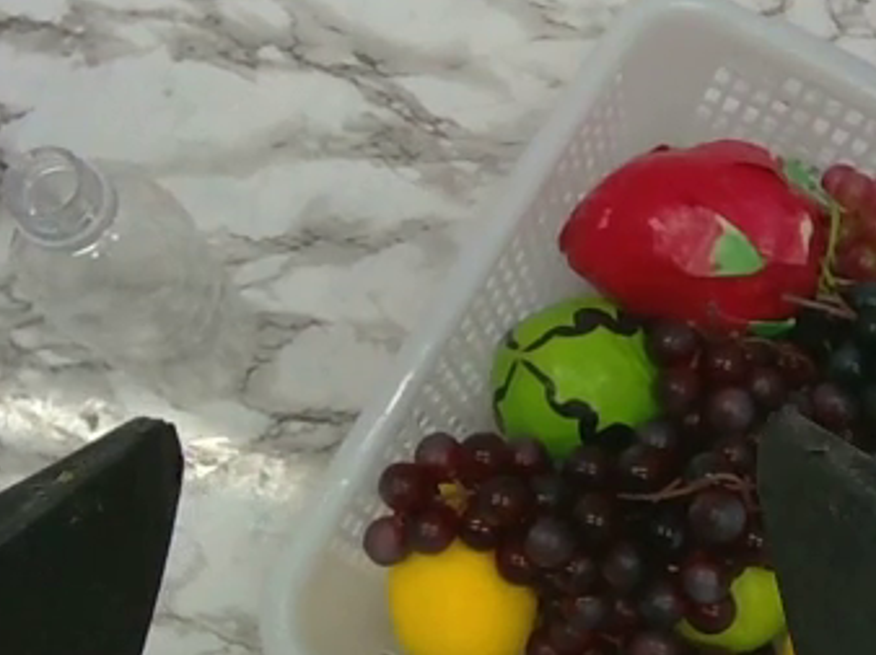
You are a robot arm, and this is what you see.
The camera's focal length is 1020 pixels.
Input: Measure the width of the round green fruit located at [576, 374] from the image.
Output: 69 mm
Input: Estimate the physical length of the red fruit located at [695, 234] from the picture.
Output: 119 mm
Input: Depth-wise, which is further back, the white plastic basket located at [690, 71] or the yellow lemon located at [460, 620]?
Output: the white plastic basket
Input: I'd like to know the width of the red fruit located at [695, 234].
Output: 79 mm
